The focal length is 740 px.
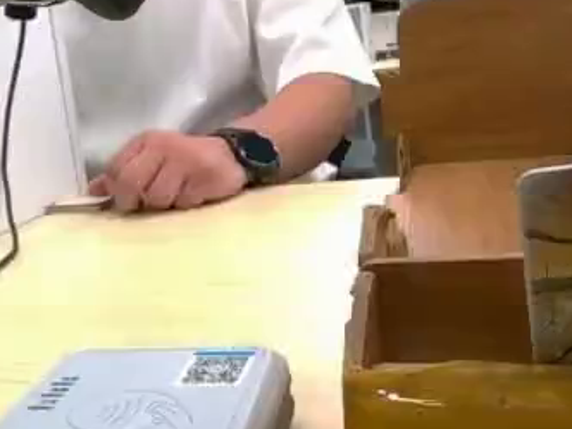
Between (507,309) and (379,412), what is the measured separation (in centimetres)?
4.2

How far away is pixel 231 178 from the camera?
0.641 metres

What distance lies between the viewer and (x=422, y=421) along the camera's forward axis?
0.449ft

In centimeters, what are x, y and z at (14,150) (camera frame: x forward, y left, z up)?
(60.2, 22.8, 5.3)

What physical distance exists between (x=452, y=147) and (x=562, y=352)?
0.142 metres

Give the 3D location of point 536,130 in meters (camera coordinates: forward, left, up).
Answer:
(0.268, -0.089, 0.031)

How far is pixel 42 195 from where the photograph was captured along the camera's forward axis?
2.098ft

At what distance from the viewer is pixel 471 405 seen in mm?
134

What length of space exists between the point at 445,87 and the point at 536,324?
14.6cm

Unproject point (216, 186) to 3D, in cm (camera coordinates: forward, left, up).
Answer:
(62.9, 6.0, 2.4)

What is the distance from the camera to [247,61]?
0.890 metres

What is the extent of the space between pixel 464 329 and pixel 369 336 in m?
0.024

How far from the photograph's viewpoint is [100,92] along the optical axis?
86.4 centimetres

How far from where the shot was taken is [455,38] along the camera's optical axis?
262 mm

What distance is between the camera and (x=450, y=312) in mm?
166

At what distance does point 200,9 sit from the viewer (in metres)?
0.851
